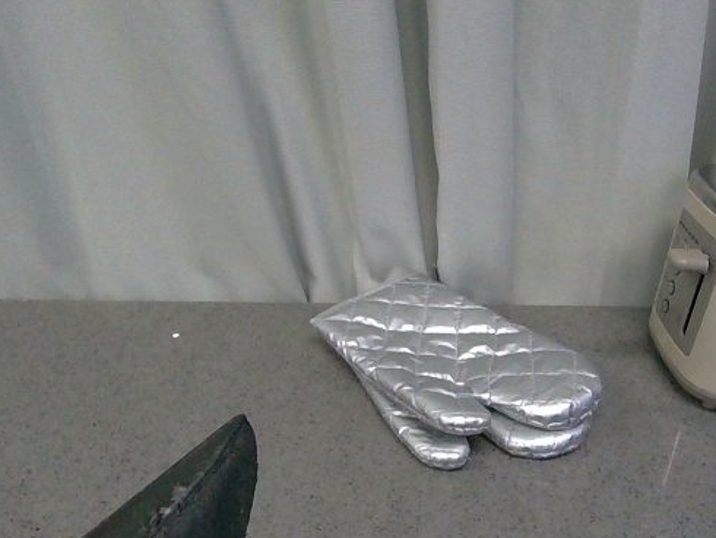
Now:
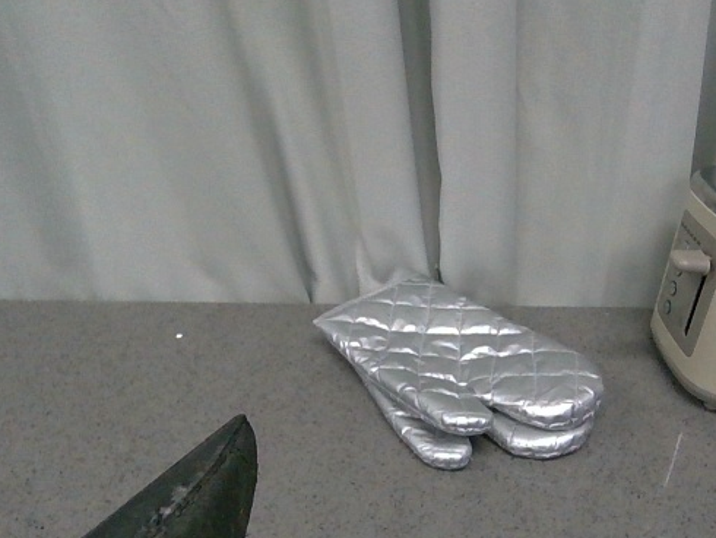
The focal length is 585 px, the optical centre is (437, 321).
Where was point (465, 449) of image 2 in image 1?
[463, 449]
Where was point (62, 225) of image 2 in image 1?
[57, 224]
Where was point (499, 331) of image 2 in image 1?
[496, 330]
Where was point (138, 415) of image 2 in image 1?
[134, 416]
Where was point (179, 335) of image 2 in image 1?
[175, 334]
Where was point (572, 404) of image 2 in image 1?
[569, 403]
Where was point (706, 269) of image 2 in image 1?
[704, 268]
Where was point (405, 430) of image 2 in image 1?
[402, 430]
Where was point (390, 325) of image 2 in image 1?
[388, 324]
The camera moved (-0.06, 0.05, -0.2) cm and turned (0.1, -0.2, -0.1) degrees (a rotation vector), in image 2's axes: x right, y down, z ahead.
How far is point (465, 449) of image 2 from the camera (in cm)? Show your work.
In image 1: (463, 449)
Lens distortion: small
Without the rotation = (463, 449) rotated by (-0.1, 0.2, 0.1) degrees = (465, 450)
Shift in y = 450 - 449 = 1 px, too small to triangulate
Depth ~ 46.7 cm
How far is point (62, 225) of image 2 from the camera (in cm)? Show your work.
In image 1: (57, 224)
Lens distortion: small
Without the rotation = (57, 224) rotated by (-0.1, 0.2, 0.1) degrees = (60, 225)
Shift in x = 60 - 62 = -2 px, too small to triangulate
Depth ~ 63.3 cm
